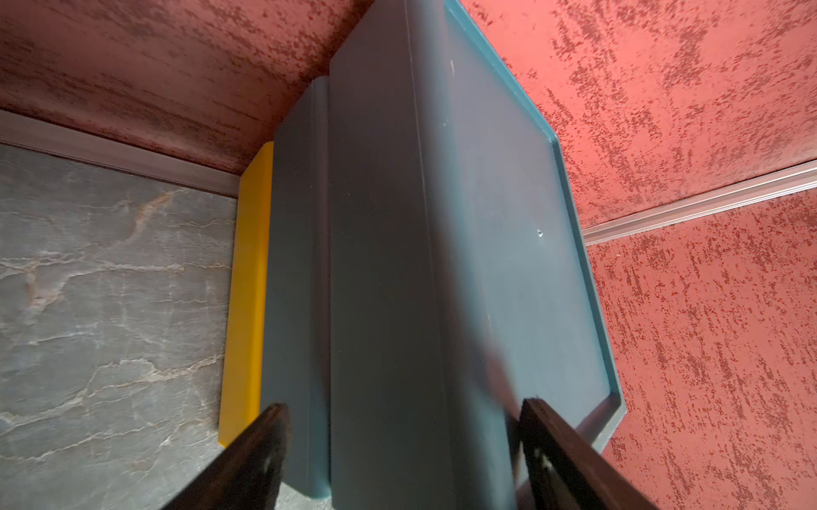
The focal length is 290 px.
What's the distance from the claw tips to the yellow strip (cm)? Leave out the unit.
15.7
